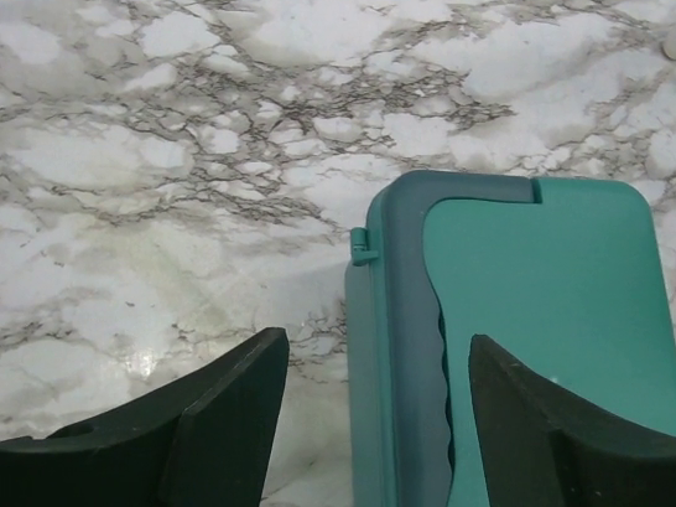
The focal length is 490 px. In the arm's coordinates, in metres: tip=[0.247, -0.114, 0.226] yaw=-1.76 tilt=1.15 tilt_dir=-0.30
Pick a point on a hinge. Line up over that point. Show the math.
Hinge: pixel (362, 254)
Where the gripper would land: (316, 387)
Error right in the picture ~ 0.009 m
Error up in the picture ~ 0.057 m
Picture right, in the arm's axes = (cos(yaw), sin(yaw)) = (cos(-1.76), sin(-1.76)) = (-0.188, -0.982)
Picture up, in the arm's axes = (-sin(yaw), cos(yaw)) = (0.982, -0.188)
Move = error right * picture right + error up * picture up = 0.009 * (-0.188, -0.982) + 0.057 * (0.982, -0.188) = (0.054, -0.020) m
Target = tip + move = (0.247, -0.114) + (0.054, -0.020) = (0.301, -0.134) m
Distance to move = sqrt(0.054**2 + (-0.020)**2) = 0.058 m
Lined up before the move (within 0.02 m)? 0.058 >= 0.02, so no
